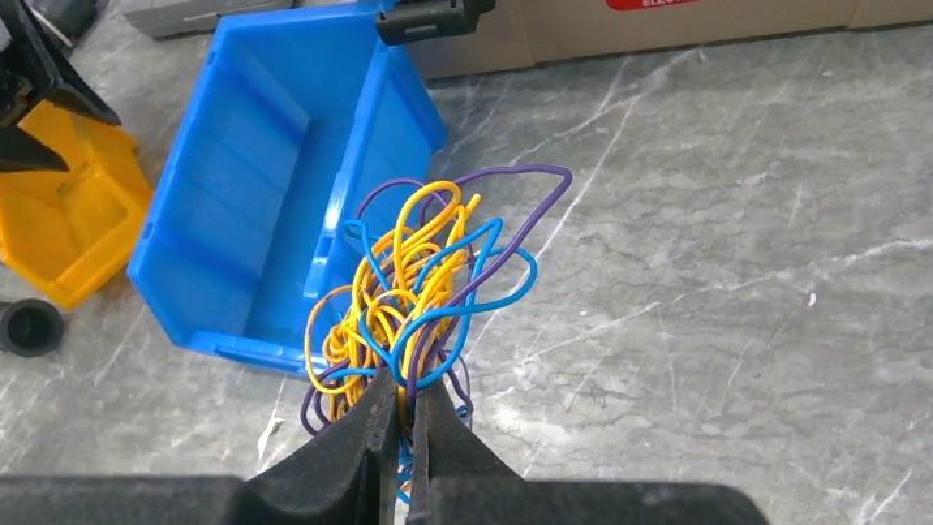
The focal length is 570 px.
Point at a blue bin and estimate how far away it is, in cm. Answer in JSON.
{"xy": [312, 123], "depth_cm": 49.8}
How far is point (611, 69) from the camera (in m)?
0.415
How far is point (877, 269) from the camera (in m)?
0.318
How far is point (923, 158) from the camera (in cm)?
32.6
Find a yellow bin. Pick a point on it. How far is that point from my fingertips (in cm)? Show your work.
Where the fingertips would meet: pixel (409, 381), depth ≈ 14.9 cm
Yellow bin: pixel (69, 214), depth ≈ 58.4 cm
Forward = object depth − fingertip depth = 58.4 − 14.9 = 43.5 cm
Right of the fingertips ≈ -37.1 cm
Down from the fingertips ≈ -11.8 cm
Total distance = √(forward² + right² + down²) = √(43.5² + (-37.1)² + (-11.8)²) = 58.4 cm
